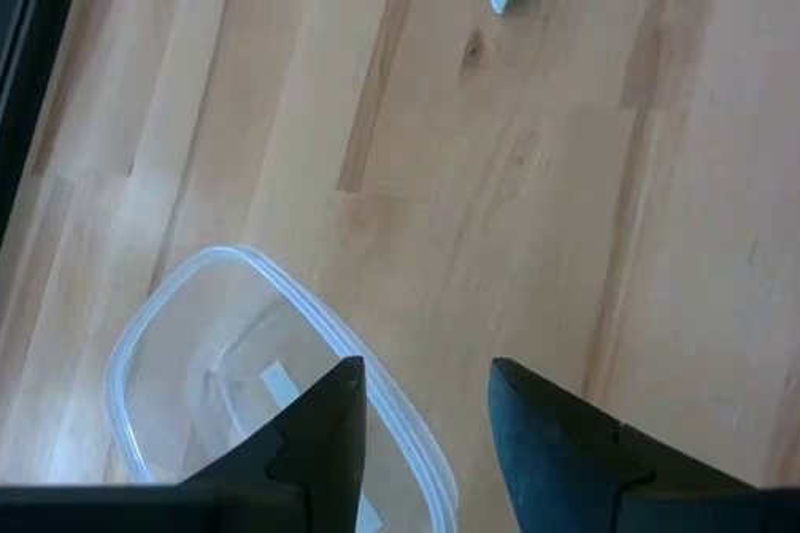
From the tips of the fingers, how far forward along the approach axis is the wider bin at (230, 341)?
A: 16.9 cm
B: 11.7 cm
B
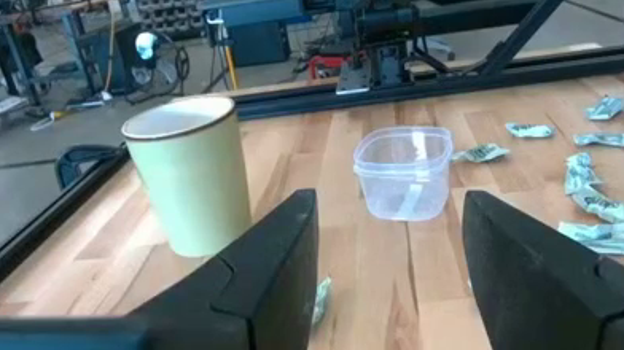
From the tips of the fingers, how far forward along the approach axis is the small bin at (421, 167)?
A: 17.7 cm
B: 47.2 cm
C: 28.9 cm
C
